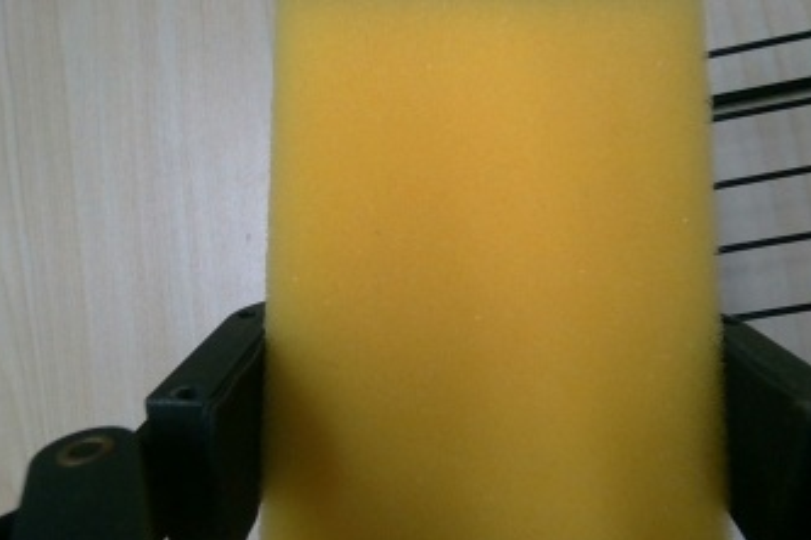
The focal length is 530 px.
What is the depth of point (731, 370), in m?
0.079
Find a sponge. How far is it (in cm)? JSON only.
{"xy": [493, 293], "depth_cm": 7.3}
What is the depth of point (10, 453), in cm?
18.7
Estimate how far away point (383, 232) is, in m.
0.074
